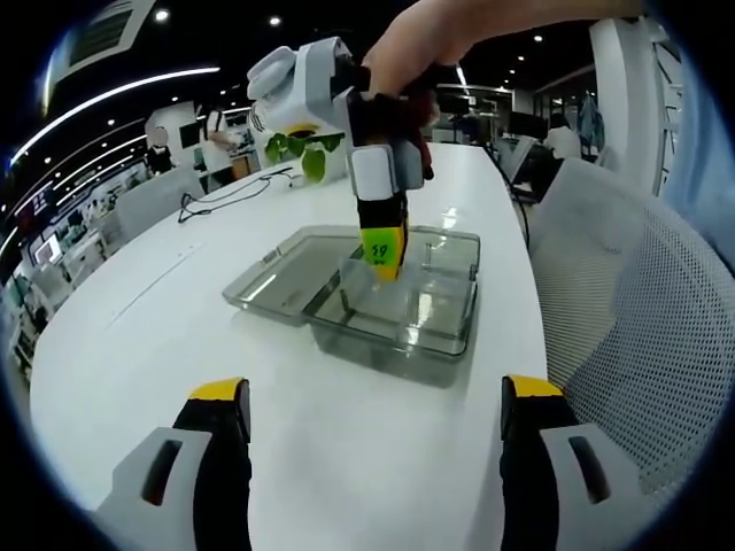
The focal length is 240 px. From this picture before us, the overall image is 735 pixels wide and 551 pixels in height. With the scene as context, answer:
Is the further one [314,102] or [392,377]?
[392,377]

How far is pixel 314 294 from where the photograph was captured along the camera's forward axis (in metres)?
0.212

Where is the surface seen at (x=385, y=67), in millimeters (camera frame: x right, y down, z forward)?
(6, -115, 98)

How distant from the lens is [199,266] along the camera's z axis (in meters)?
0.334

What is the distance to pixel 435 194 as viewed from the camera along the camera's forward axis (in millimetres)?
517

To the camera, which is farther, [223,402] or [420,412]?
[420,412]

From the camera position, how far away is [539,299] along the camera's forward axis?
240 millimetres

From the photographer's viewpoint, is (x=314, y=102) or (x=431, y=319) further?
(x=431, y=319)

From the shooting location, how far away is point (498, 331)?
194mm

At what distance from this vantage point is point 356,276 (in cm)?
23.7

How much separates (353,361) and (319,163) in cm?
57.1

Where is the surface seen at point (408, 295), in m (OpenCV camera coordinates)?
(0.035, 0.022, 0.243)

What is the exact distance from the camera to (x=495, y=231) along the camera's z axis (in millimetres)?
355

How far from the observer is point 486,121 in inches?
140.96

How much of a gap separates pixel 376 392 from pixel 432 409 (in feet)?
0.140

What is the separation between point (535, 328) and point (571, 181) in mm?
239

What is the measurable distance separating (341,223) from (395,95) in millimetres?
307

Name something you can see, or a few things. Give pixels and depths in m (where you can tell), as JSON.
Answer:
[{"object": "box", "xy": [442, 333], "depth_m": 0.200}, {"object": "mesh chair", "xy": [620, 287]}]
